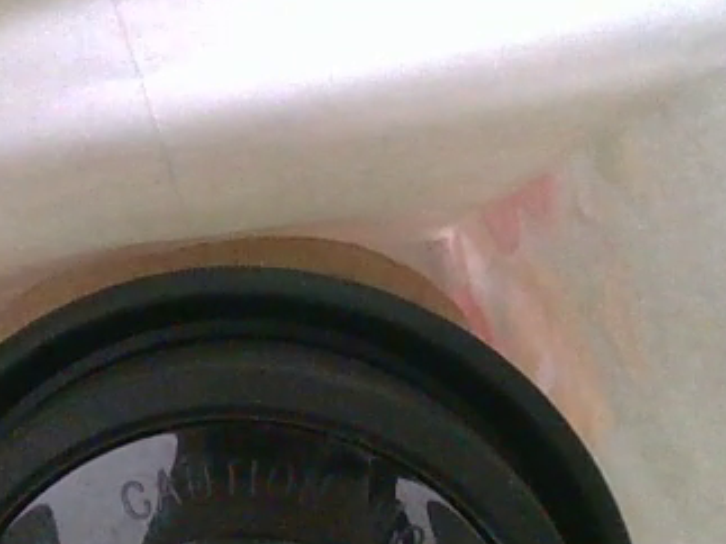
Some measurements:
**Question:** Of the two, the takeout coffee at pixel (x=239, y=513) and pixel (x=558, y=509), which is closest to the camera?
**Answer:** takeout coffee at pixel (x=239, y=513)

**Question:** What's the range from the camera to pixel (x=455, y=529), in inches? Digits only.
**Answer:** 3.2

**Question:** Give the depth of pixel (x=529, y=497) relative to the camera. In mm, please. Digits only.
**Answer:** 83

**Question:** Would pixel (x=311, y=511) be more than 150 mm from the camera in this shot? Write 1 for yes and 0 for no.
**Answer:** 0

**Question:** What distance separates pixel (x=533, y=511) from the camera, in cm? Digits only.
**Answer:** 8.3

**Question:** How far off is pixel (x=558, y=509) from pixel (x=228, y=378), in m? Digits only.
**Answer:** 0.043

